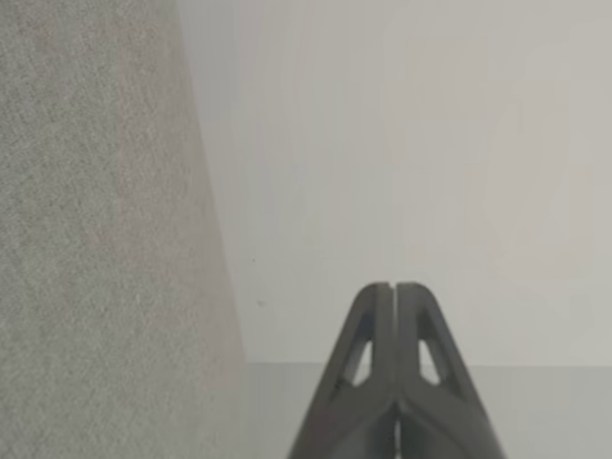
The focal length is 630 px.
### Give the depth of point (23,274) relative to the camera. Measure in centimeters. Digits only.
22.4

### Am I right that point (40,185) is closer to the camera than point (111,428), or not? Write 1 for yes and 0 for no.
1

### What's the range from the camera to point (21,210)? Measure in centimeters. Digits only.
22.2

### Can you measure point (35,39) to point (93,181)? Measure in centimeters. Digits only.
6.1

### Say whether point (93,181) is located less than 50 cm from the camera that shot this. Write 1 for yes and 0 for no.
1

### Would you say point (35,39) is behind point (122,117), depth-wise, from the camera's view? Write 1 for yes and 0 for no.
0

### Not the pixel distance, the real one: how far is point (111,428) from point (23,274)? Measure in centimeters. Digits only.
9.3

